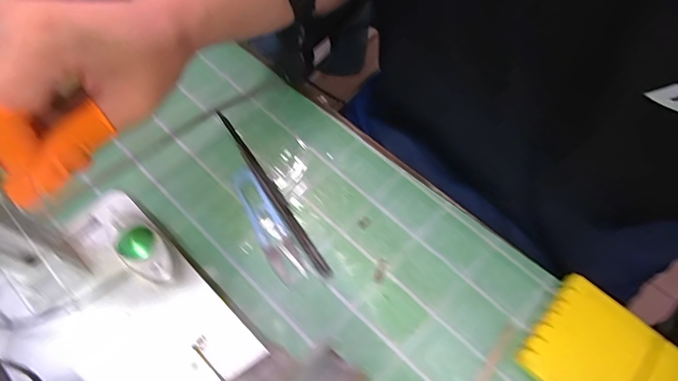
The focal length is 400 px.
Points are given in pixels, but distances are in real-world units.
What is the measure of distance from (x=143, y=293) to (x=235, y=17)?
208 millimetres

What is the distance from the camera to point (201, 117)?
1.158 feet

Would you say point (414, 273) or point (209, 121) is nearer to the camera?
point (414, 273)

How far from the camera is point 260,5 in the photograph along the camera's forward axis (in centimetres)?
30.5

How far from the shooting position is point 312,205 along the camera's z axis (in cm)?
33.7

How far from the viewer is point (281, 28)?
1.127ft

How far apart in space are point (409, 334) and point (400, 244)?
6.9 centimetres

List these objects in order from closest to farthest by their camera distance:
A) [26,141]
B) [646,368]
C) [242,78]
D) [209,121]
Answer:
[26,141] < [646,368] < [209,121] < [242,78]

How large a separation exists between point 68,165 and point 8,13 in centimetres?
7.6

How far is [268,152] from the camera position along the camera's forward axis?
35.6 cm

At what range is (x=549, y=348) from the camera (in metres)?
0.28

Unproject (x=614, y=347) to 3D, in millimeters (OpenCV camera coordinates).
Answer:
(192, 109, 282)

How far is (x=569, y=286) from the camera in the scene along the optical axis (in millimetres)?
301

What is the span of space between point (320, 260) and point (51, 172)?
0.18 m

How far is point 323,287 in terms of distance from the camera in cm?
30.8

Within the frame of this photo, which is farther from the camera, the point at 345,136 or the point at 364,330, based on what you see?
the point at 345,136

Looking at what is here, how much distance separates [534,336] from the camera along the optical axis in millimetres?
292

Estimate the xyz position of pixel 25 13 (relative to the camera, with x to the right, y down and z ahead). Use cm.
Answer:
(-15.2, -8.6, 19.6)

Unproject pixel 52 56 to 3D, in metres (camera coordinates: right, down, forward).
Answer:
(-0.136, -0.064, 0.192)

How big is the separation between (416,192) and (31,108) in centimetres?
26.8

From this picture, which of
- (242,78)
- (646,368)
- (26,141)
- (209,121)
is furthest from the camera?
(242,78)

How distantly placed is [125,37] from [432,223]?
0.825 feet

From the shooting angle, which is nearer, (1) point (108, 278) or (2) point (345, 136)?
(1) point (108, 278)
